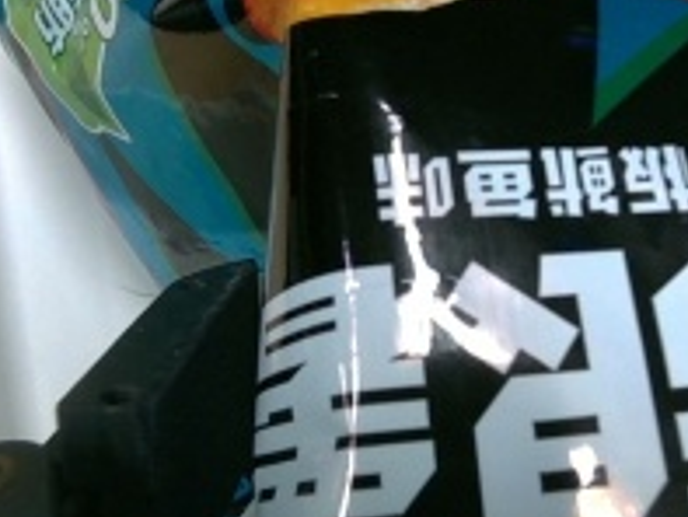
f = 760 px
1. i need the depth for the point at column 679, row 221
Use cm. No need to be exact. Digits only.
6
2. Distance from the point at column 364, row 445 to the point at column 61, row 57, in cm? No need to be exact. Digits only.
8
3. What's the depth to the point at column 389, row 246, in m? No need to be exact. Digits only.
0.06
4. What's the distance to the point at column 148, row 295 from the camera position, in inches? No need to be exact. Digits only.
7
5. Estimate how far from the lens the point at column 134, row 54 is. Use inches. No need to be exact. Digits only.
4
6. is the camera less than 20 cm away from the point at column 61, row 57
Yep.
